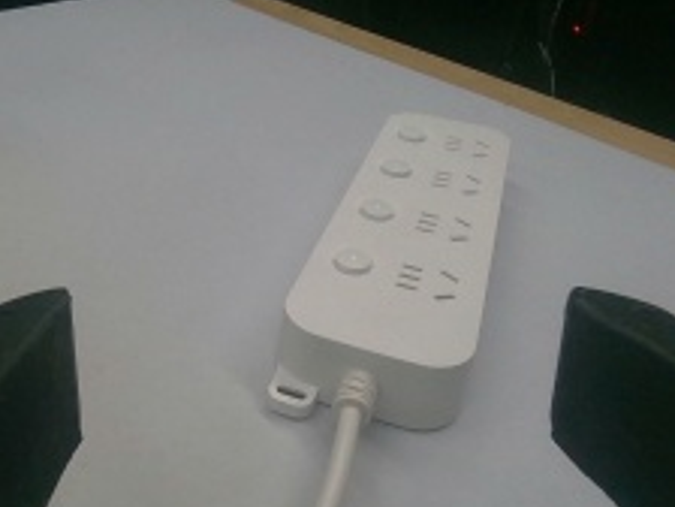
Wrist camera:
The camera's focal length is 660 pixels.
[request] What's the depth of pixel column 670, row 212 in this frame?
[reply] 15.4 in.
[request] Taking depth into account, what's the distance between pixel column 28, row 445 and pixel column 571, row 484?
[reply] 7.7 in.
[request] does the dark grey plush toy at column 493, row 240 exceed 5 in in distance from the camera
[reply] No dark grey plush toy in view.
